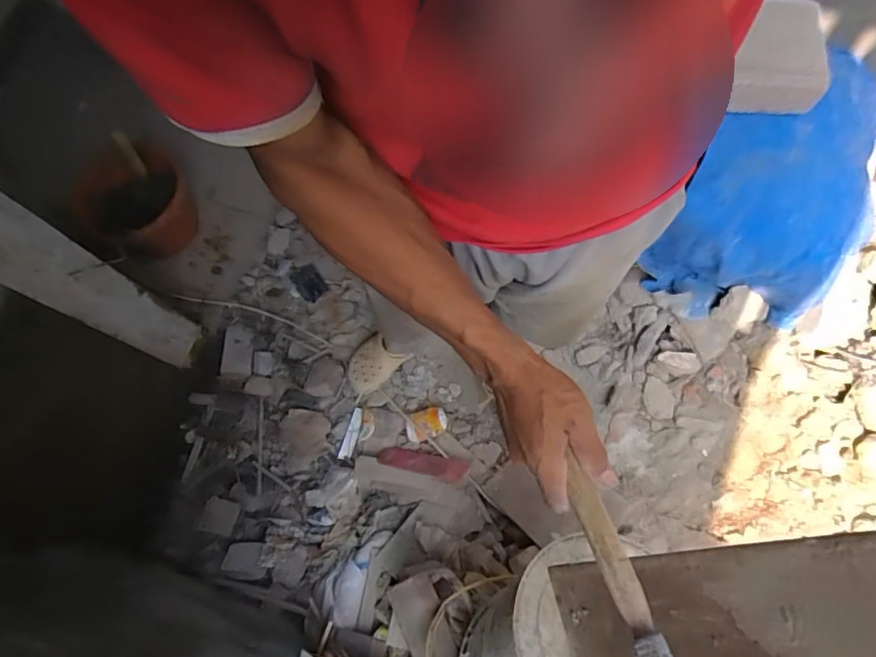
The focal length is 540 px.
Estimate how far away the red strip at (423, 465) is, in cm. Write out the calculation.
Edge pixels: (377, 455), (466, 473)
True size: about 22.0 cm
Size in the image = sqrt((466 - 377)^2 + (473 - 455)^2) = 91 px
Distance = focal length * true size / size in the image = 540 * 22.0 / 91 = 130.5 cm
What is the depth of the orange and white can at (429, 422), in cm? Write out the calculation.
Edge pixels: (406, 431), (446, 416)
True size: about 10.6 cm
Size in the image = sqrt((446 - 406)^2 + (431 - 416)^2) = 43 px
Distance = focal length * true size / size in the image = 540 * 10.6 / 43 = 133.1 cm
